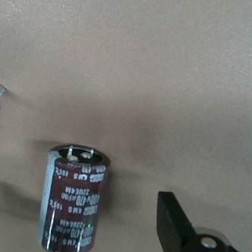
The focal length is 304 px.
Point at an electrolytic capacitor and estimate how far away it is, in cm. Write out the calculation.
Pixel: (71, 202)
Endpoints: (42, 195), (99, 206)
Apparent span = sqrt((99 - 42)^2 + (206 - 195)^2) = 58 px
True span ≈ 2.8 cm
Distance from the camera = focal length * true span / apparent span = 304 * 2.8 / 58 = 14.7 cm
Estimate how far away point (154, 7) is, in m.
0.150
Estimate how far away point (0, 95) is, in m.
0.160
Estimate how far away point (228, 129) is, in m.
0.155
